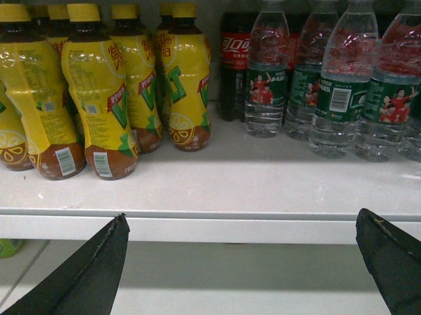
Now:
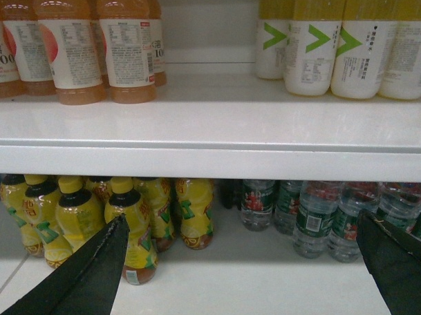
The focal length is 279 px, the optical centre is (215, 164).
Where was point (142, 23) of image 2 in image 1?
out of view
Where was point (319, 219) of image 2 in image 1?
[348, 91]
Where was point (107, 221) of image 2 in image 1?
[63, 66]
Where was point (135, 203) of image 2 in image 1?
[103, 41]
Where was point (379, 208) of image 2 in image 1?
out of view
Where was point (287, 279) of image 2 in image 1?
[305, 175]
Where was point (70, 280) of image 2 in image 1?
on the gripper
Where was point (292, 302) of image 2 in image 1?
[315, 195]
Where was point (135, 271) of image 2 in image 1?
[105, 154]
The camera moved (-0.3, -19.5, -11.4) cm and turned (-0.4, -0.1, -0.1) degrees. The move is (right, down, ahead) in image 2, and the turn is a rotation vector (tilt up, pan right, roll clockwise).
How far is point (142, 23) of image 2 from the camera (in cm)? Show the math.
Match in image 1: out of view, so can't triangulate
Depth ≈ 35.2 cm
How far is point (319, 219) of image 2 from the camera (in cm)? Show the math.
Match in image 1: (348, 91)
Lens distortion: small
With the camera's turn undone = (348, 91) rotated by (0.4, 0.1, 0.1) degrees = (349, 89)
Shift in y = 89 − 219 = -130 px
Pixels from centre = 89 − 164 = -75 px
Depth = (focal length × move down − pixels from centre × move ahead) / shift = (279 × (-19.5) − (-75) × (-11.4)) / (-130) = (-5440.5 − 855) / (-130) = -6295.5 / (-130) = 48.4 cm
